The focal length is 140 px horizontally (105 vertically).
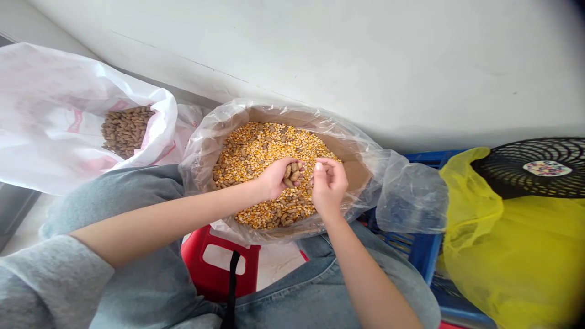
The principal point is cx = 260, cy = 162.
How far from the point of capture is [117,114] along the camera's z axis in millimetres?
528

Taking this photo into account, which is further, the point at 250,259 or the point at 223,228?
the point at 250,259

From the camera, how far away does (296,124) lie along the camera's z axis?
47.2 cm

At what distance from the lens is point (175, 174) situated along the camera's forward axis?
35.1 cm

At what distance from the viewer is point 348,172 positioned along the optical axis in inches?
20.69

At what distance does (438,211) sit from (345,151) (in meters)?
0.270

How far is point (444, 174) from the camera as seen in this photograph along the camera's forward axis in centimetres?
29.9

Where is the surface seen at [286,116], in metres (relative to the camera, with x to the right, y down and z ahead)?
(0.072, -0.173, 0.405)

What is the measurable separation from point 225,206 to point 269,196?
0.214 feet

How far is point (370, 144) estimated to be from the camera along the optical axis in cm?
39.6

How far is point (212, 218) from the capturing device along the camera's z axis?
176 mm

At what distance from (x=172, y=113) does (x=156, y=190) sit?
248 millimetres

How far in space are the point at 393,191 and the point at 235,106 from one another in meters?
0.468

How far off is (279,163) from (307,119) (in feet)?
0.863

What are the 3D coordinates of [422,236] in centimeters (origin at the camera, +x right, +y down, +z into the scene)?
(36.6, 21.9, 32.5)

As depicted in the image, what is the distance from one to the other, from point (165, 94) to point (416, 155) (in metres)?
0.705

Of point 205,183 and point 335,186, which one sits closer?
point 335,186

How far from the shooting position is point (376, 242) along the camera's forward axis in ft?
1.119

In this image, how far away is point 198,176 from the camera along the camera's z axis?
344mm

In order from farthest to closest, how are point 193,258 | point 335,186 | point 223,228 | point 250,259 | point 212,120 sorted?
point 250,259
point 193,258
point 223,228
point 212,120
point 335,186

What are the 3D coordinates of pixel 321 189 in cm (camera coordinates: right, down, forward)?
(9.4, 5.4, 22.3)

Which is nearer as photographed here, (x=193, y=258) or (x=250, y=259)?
(x=193, y=258)

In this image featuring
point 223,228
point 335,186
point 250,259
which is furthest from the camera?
point 250,259
